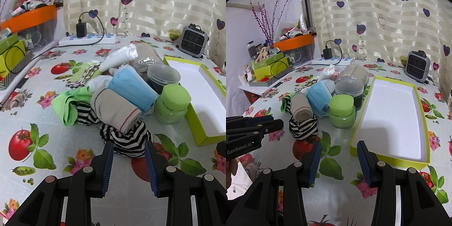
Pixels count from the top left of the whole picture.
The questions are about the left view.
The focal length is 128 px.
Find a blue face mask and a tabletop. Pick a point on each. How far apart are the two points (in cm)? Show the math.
Blue face mask: pixel (132, 89), depth ≈ 21.5 cm
Tabletop: pixel (70, 134), depth ≈ 20.2 cm
Offset across the image ≈ 13.2 cm
Depth offset = 21.5 - 20.2 = 1.3 cm
Distance = √(offset across the image² + depth offset²) = √(13.2² + 1.3²) = 13.3 cm
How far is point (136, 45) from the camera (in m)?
0.319
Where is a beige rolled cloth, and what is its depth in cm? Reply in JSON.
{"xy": [115, 108], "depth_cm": 17.8}
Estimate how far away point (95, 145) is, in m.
0.196
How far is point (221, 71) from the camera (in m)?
0.433
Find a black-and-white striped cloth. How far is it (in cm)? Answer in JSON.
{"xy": [125, 139], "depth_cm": 17.8}
